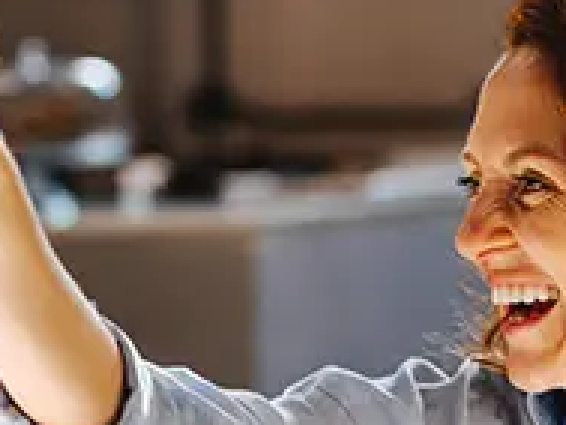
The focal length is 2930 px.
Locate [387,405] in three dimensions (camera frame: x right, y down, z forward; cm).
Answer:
(7, 12, 187)

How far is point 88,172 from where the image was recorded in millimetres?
5362

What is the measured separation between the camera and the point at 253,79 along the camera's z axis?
802 centimetres

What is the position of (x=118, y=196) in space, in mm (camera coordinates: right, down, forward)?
(-294, -29, 5290)

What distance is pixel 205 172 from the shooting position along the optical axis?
5570mm

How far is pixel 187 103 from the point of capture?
786 cm

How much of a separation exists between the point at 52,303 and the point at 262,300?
306 cm

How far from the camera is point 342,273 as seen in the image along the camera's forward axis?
5062 millimetres

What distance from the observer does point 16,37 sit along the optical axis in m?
8.33

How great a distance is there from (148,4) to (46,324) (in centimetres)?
654

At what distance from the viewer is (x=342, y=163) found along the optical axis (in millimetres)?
7207

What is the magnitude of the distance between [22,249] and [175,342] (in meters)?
3.09

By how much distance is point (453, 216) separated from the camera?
564 centimetres

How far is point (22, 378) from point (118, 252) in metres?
3.07

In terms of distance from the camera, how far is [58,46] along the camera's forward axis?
8267 mm

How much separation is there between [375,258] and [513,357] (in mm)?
3400

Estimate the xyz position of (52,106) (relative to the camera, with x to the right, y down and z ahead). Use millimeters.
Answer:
(-412, -190, 5320)

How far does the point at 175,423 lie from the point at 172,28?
253 inches
